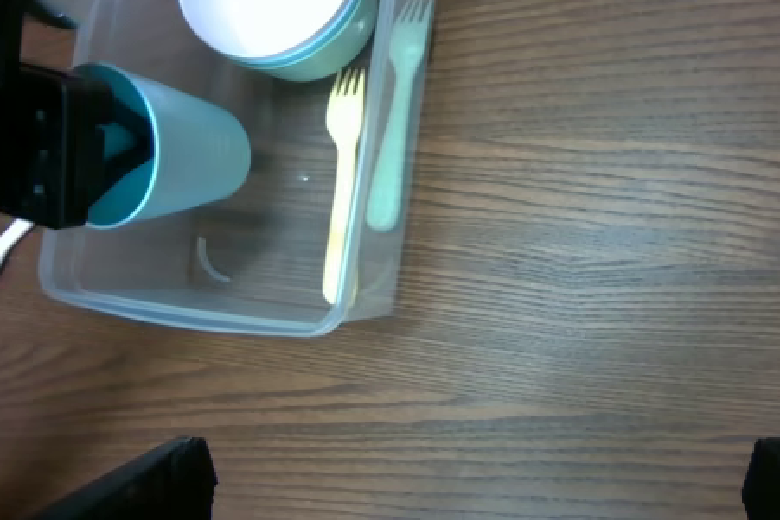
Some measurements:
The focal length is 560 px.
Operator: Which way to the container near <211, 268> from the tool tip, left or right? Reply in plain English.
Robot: In this image, the container near <211, 268> sits on the gripper's left.
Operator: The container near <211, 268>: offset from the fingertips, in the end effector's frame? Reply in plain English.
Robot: In the gripper's own frame, the offset from the fingertips to the container near <211, 268> is 18.4 centimeters left, 9.5 centimeters down and 28.5 centimeters forward.
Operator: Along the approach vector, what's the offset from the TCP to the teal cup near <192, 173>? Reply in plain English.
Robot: The teal cup near <192, 173> lies ahead of the gripper tips, along the gripper axis, by 21.2 centimeters.
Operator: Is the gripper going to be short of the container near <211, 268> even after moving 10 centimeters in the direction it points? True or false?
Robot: true
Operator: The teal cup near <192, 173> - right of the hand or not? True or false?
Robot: false
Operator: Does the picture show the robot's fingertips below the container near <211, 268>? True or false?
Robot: True.
